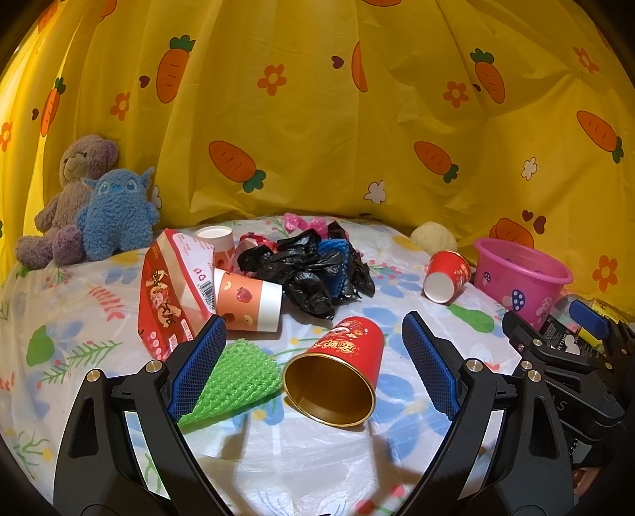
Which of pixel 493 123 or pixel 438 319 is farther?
pixel 493 123

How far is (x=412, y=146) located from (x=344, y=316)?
0.55 meters

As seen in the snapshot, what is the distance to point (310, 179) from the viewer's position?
0.55m

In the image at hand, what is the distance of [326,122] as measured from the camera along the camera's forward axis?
46.8cm

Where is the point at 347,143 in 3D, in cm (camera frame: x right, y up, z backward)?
(7.3, 23.8, -48.6)

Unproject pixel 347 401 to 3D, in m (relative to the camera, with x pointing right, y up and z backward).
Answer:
(0.029, -0.127, -0.177)

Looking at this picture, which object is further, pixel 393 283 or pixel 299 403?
pixel 393 283

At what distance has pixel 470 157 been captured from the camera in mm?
598

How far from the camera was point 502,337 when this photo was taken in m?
0.25

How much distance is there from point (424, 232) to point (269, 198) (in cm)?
40.8

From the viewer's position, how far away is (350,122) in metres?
0.46

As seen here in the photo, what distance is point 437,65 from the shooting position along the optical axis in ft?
1.46

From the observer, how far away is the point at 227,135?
50.5 cm

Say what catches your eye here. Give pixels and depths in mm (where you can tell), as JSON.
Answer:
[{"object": "peach apple cup", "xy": [248, 300], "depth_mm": 230}, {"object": "red snack bag", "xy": [167, 294], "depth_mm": 207}, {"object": "green foam net", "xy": [234, 377]}, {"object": "yellow carrot-print curtain", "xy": [318, 119], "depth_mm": 468}]

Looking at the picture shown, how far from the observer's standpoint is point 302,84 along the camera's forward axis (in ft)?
1.44

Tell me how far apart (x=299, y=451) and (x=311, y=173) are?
1.712ft

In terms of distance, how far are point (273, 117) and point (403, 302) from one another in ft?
1.56

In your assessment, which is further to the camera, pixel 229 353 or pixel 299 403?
pixel 229 353
